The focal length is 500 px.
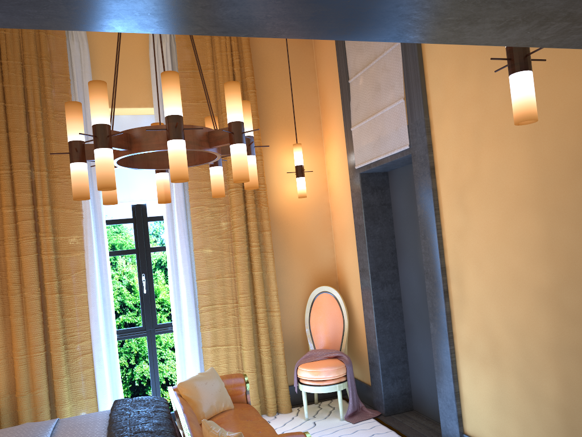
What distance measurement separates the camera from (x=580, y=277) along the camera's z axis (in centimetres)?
245

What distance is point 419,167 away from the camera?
360 centimetres

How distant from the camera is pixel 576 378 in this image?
2.52 m

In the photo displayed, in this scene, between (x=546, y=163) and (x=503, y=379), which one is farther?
(x=503, y=379)

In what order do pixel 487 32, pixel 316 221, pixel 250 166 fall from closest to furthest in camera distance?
1. pixel 487 32
2. pixel 250 166
3. pixel 316 221

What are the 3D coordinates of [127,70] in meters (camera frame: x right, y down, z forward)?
(-1.52, -1.48, 4.70)

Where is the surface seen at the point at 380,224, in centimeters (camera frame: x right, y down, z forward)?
(80, -4, 453)

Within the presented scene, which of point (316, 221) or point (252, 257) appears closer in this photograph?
point (252, 257)

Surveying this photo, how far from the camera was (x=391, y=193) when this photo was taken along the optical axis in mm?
4563

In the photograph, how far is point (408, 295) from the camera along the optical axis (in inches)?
175

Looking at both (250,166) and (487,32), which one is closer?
(487,32)

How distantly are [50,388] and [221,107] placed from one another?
114 inches

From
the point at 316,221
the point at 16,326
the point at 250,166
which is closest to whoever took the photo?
the point at 250,166

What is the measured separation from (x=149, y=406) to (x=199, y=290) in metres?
1.41

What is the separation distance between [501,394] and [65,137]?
3907 millimetres

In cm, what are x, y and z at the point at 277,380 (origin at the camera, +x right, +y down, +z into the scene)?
(-13, 144, 481)

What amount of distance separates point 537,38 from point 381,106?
2.60 meters

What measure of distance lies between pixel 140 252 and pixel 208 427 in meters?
2.52

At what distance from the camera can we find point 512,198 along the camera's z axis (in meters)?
2.83

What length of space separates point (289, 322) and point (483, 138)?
278cm

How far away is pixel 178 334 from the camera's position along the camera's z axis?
15.2 ft

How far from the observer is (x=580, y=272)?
8.03 feet

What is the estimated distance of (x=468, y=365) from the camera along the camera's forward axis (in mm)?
3329
